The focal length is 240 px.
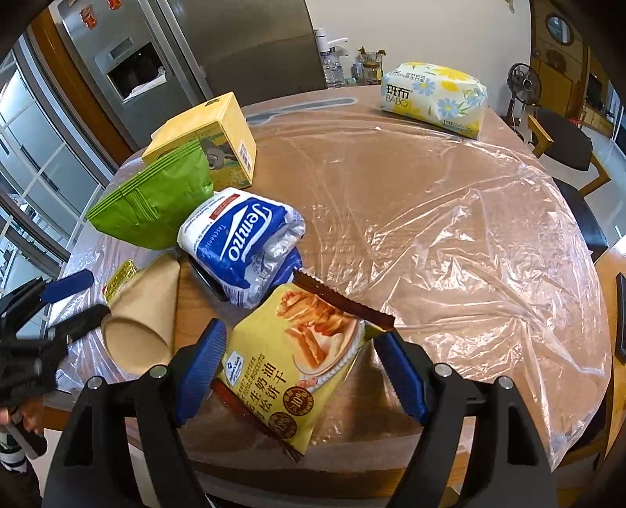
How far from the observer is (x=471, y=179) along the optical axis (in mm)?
165

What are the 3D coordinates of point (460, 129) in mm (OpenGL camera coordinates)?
(169, 143, -186)

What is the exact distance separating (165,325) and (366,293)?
13.0 cm

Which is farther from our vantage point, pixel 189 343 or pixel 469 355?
pixel 189 343

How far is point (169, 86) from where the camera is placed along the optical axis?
627 millimetres

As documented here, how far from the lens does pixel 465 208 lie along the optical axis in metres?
0.153

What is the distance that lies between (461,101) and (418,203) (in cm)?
14.8

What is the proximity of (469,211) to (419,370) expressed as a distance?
0.143m

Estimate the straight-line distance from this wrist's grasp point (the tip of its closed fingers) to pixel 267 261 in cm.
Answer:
4.3

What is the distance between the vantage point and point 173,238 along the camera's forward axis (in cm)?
17.0

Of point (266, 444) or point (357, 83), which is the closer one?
point (266, 444)

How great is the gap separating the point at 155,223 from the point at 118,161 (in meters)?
1.190

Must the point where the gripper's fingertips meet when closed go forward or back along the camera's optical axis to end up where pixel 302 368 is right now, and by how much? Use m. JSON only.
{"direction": "back", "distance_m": 0.036}

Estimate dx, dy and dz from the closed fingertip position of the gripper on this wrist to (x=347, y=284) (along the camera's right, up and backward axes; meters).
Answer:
(0.027, 0.024, -0.017)

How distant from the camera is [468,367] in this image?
10.3cm

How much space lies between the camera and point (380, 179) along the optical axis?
0.606ft

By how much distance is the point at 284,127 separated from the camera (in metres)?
0.261

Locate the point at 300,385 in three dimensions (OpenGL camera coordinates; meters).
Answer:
(-0.001, -0.051, -0.091)

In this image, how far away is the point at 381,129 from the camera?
0.726 feet

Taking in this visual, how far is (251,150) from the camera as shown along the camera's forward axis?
0.226 metres

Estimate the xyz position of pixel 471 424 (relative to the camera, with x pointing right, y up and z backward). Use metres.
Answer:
(0.094, -0.089, -0.085)

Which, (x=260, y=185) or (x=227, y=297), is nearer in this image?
(x=227, y=297)

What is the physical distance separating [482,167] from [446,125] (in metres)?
0.065

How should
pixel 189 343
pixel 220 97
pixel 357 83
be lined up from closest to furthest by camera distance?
pixel 189 343 → pixel 220 97 → pixel 357 83

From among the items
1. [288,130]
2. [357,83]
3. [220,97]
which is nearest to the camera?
[220,97]

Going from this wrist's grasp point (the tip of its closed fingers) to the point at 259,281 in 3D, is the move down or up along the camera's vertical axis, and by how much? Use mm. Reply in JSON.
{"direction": "up", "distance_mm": 27}

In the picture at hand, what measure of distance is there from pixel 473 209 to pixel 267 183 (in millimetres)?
179
